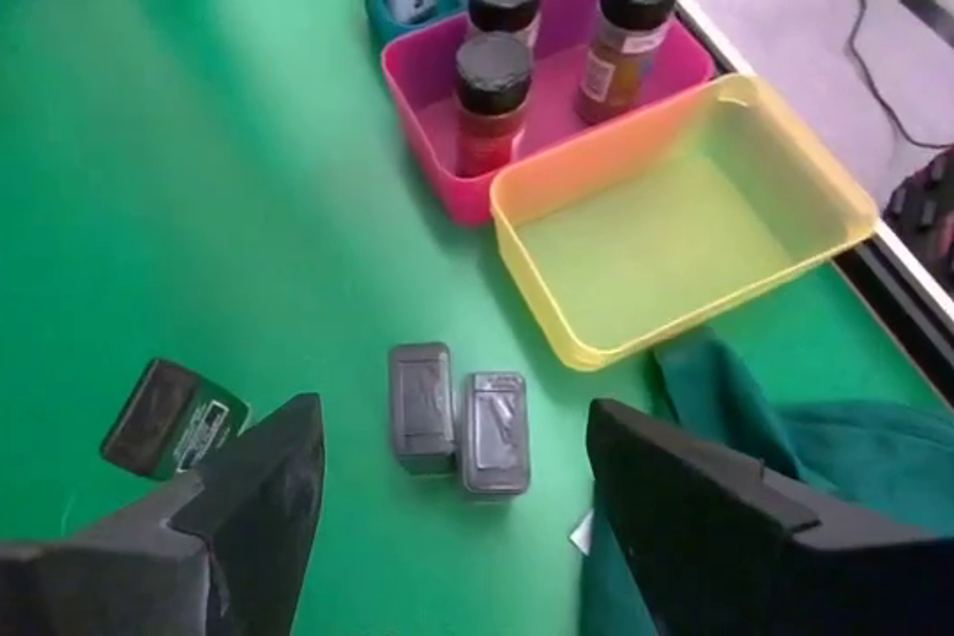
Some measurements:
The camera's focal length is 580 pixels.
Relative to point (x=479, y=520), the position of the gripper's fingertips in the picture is higher.
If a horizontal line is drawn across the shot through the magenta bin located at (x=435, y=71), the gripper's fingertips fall below it.
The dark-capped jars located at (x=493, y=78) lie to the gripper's right.
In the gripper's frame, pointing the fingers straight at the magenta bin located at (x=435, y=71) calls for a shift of 0.9 centimeters right and 8.1 centimeters up.
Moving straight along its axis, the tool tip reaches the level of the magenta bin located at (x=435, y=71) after 36.1 centimeters.
